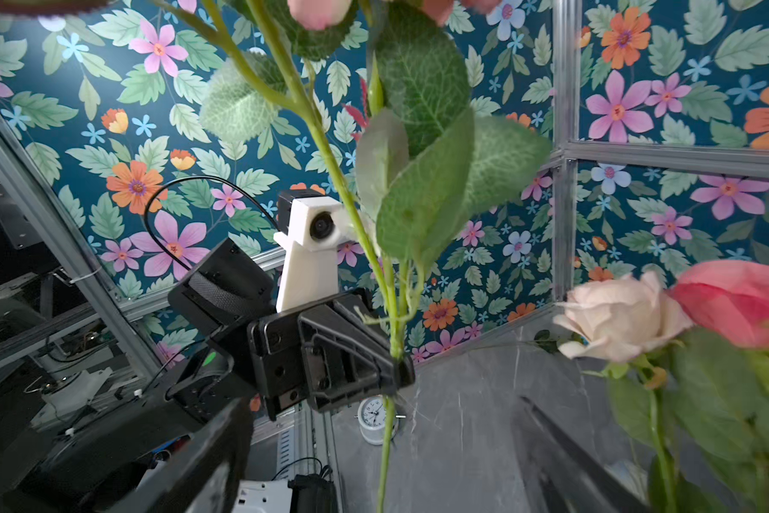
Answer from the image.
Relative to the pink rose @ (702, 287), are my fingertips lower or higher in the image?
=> lower
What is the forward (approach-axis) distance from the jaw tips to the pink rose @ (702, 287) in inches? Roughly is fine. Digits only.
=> 4
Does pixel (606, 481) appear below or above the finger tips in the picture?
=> below
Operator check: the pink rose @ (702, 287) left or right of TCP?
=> right
